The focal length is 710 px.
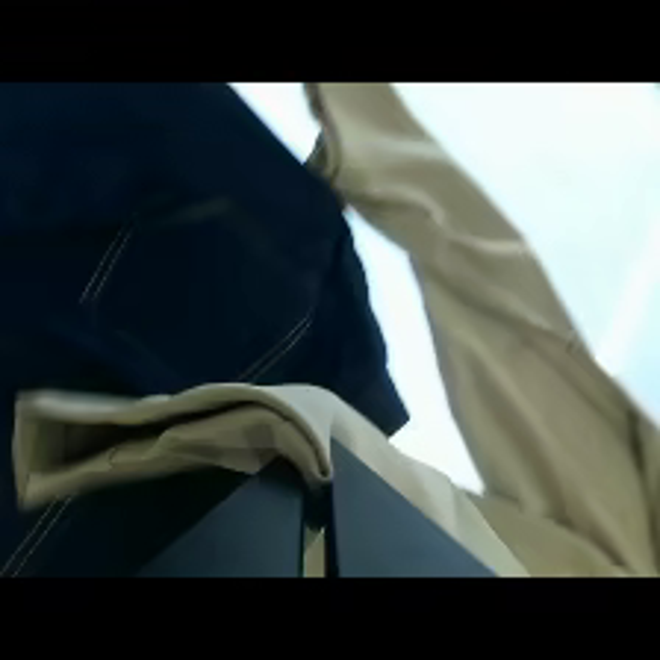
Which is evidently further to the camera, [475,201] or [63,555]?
[475,201]

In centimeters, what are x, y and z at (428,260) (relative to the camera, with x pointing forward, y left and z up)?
(54.6, -9.3, 6.2)

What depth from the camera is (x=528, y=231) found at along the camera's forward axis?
1.974ft

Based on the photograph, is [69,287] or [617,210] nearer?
[69,287]

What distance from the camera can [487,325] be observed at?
1.848ft

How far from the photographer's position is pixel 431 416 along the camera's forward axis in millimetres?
521

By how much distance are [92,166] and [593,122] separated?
47.4cm

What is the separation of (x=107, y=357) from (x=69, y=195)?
98mm

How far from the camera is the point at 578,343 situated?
603mm

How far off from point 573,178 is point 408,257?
0.207 meters

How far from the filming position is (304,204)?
49.6 cm

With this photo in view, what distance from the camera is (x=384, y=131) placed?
542 millimetres

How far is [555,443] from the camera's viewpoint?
559 mm

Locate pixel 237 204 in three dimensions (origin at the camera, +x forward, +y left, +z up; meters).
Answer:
(0.471, 0.047, 0.091)

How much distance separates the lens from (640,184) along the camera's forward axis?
68.0cm

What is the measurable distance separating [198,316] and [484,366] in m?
0.234

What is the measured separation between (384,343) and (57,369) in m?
0.217

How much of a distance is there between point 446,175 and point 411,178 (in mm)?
35

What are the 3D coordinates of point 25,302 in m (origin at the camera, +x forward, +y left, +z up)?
(0.392, 0.157, 0.022)

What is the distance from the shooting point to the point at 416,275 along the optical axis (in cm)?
53.9

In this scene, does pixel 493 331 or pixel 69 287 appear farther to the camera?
pixel 493 331
